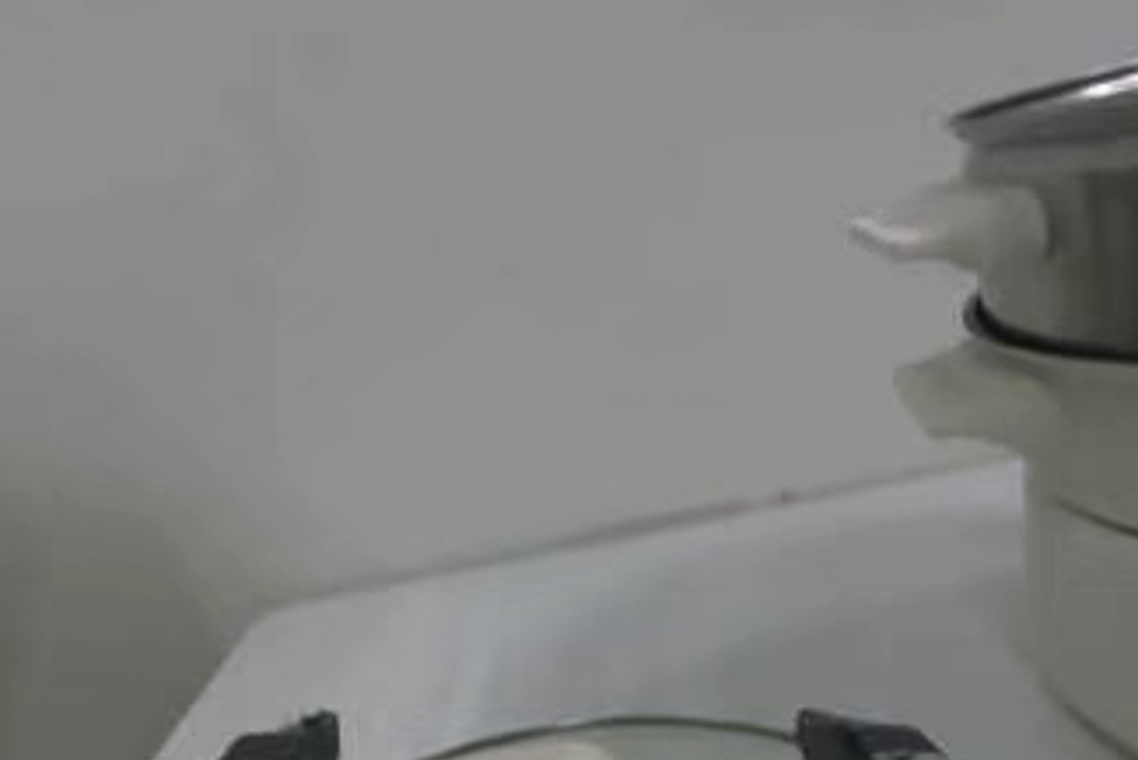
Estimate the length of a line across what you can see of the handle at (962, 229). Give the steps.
Actual size ~ 6.2 cm
Edge pixels: (852, 229), (1045, 229)
Apparent size = 1045 - 852 = 193 px
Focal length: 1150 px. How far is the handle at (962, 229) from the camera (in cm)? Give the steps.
Depth = focal length * actual size / apparent size = 1150 * 6.2 / 193 = 36.9 cm
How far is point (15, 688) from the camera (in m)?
0.811
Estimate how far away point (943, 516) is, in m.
0.635
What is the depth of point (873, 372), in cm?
69.7
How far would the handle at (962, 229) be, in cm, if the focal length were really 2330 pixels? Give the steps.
Depth = focal length * actual size / apparent size = 2330 * 6.2 / 193 = 74.8 cm
